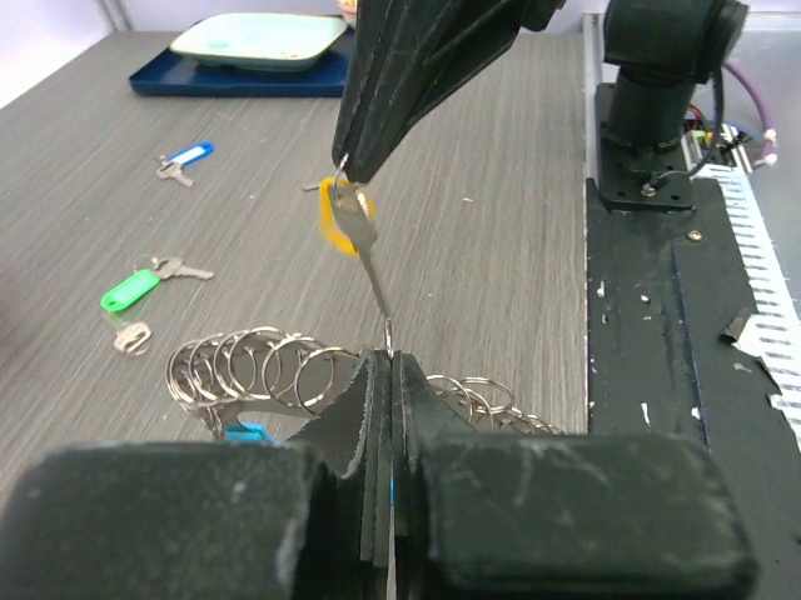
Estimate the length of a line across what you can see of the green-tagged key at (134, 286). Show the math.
True size ~ 4.2 cm
Edge pixels: (105, 309), (152, 274)
Size in the image = sqrt((152 - 105)**2 + (309 - 274)**2) = 59 px
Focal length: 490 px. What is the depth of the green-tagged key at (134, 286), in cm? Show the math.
Distance = focal length * true size / size in the image = 490 * 4.2 / 59 = 34.9 cm
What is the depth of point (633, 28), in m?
0.349
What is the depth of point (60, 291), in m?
0.384
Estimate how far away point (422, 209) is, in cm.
41.3
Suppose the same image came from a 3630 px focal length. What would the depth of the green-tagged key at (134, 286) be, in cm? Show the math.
Distance = focal length * true size / size in the image = 3630 * 4.2 / 59 = 258.4 cm
